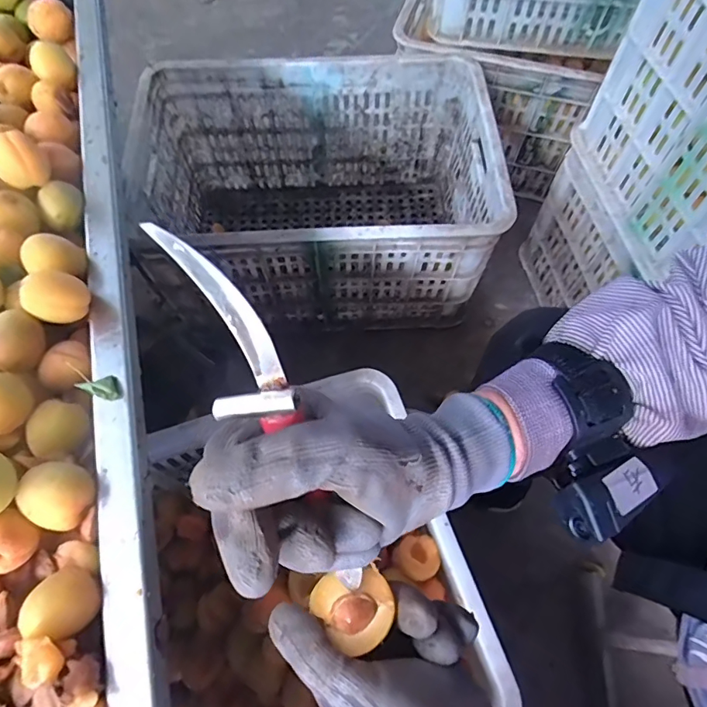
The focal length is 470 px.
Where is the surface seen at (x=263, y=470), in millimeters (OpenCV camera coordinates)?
(-33, 42, 168)

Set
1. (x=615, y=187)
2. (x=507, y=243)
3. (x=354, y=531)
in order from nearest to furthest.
(x=354, y=531) → (x=615, y=187) → (x=507, y=243)

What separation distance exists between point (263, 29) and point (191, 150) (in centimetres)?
66.2

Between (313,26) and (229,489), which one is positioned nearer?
(229,489)

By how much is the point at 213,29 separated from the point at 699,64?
125.7 centimetres

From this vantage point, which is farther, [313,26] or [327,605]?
[313,26]

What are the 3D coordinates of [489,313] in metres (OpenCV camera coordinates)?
(0.251, -0.074, 0.860)

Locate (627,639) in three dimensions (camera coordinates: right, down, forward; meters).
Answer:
(0.355, 0.371, 0.604)

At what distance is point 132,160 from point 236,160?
0.276 meters

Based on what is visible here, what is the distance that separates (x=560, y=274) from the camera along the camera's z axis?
2.627ft

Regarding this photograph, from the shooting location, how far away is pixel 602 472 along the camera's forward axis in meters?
0.244

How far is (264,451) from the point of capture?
0.562 feet

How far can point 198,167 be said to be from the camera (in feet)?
2.996

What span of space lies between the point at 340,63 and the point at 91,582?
0.782m

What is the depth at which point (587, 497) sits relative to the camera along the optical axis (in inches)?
9.16

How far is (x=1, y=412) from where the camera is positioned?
0.946 feet

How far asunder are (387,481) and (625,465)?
14.5 centimetres

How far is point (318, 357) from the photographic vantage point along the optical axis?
2.872 feet

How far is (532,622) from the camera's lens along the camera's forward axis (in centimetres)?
64.9

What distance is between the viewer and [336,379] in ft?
1.698

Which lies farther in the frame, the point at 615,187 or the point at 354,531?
the point at 615,187

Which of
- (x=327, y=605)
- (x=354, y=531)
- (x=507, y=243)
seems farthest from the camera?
(x=507, y=243)

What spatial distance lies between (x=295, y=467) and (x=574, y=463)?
16.2cm
